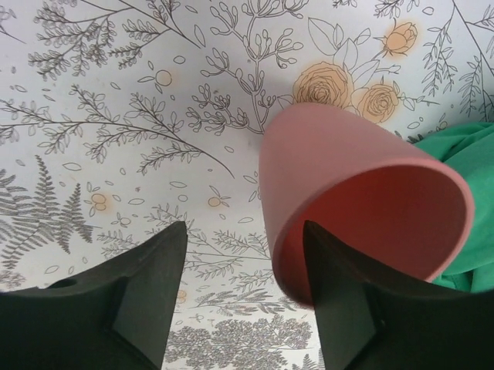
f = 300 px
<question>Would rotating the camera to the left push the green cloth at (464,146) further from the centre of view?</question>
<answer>yes</answer>
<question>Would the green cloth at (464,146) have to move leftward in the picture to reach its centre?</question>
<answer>yes</answer>
